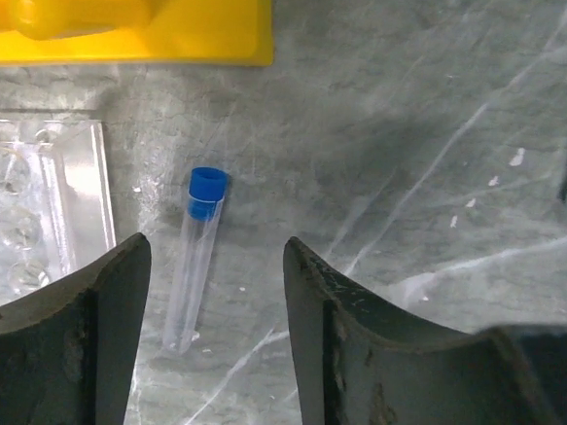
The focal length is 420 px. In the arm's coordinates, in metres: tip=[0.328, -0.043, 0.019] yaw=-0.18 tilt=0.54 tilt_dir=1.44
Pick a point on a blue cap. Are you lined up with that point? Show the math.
Blue cap: pixel (208, 185)
Going straight down, the gripper lands at: (219, 226)
Error right in the picture ≈ -0.003 m
Error up in the picture ≈ 0.020 m
Picture right, in the arm's axes = (cos(yaw), sin(yaw)) = (cos(-0.18), sin(-0.18)) = (0.984, -0.179)
Picture up, in the arm's axes = (-sin(yaw), cos(yaw)) = (0.179, 0.984)
Move = error right * picture right + error up * picture up = -0.003 * (0.984, -0.179) + 0.020 * (0.179, 0.984) = (0.001, 0.020) m
Goal = tip + move = (0.328, -0.043) + (0.001, 0.020) = (0.329, -0.023) m
Length of the move = sqrt(0.001^2 + 0.020^2) = 0.02002 m
Lined up (within 0.02 m)? 0.02002 >= 0.02, so no
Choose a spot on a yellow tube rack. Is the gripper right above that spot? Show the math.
Yellow tube rack: pixel (46, 12)
Going straight down, the gripper lands at: (219, 226)
Error right in the picture ≈ -0.017 m
Error up in the picture ≈ 0.072 m
Picture right, in the arm's axes = (cos(yaw), sin(yaw)) = (cos(-0.18), sin(-0.18)) = (0.984, -0.179)
Picture up, in the arm's axes = (-sin(yaw), cos(yaw)) = (0.179, 0.984)
Move = error right * picture right + error up * picture up = -0.017 * (0.984, -0.179) + 0.072 * (0.179, 0.984) = (-0.004, 0.074) m
Goal = tip + move = (0.328, -0.043) + (-0.004, 0.074) = (0.324, 0.031) m
Length of the move = sqrt((-0.004)^2 + 0.074^2) = 0.074 m
Lined up (within 0.02 m)? 0.074 >= 0.02, so no
